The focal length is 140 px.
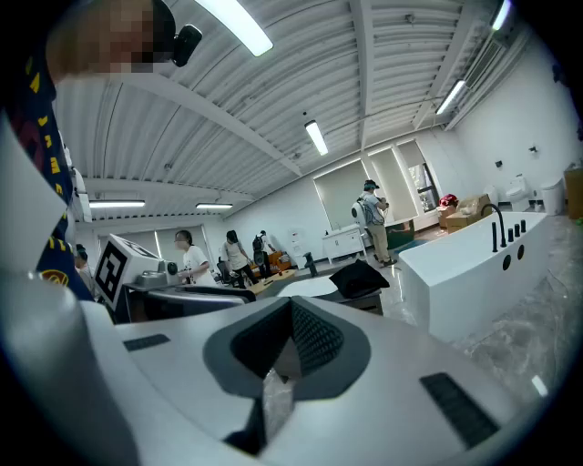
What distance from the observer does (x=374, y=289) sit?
0.52 metres

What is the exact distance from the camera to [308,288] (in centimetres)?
86.8

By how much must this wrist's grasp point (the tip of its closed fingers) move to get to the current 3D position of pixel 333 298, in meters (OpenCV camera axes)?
(0.208, 0.285, 0.495)

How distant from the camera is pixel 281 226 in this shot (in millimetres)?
4566

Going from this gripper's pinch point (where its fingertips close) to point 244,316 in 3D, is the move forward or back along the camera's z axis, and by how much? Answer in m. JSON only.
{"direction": "back", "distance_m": 0.032}

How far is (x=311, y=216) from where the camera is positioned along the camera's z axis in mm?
4237

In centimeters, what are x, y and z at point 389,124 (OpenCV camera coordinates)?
(252.4, -271.9, 257.5)

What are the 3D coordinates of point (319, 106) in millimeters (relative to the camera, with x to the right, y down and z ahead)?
(451, -2026, 1802)

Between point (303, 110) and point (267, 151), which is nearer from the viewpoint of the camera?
point (303, 110)

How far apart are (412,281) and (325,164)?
3.73m

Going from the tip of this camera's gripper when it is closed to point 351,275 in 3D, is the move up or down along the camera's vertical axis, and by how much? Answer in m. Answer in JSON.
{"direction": "down", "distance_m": 0.179}

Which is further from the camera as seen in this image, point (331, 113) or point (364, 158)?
point (364, 158)

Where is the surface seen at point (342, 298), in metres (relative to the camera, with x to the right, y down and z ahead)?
(0.235, 0.325, 0.571)

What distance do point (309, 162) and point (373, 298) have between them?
396.7 cm

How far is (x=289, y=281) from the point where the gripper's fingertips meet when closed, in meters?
1.08

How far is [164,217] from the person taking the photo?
10.800 ft

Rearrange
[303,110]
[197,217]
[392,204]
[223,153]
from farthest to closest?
[197,217]
[392,204]
[223,153]
[303,110]

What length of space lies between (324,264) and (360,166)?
10.246 feet

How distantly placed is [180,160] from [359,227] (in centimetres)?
409.3

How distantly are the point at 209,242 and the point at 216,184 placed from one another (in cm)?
267.4

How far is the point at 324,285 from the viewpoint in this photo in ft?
2.67

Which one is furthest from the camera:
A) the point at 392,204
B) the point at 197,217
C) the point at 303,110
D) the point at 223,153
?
the point at 197,217

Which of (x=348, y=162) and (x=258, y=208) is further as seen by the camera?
(x=258, y=208)

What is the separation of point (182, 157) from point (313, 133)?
2.27 m

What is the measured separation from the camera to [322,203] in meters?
4.12

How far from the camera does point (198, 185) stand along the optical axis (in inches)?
108.97

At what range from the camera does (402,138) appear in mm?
2996
